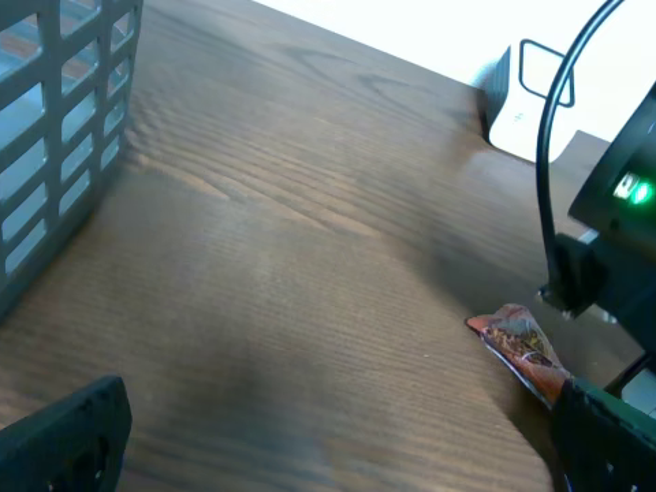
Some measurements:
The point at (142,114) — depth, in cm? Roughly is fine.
34 centimeters
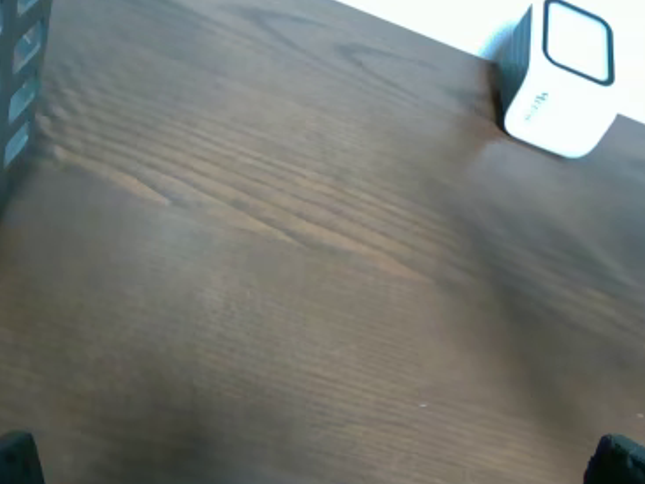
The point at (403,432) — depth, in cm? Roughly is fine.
27 centimeters
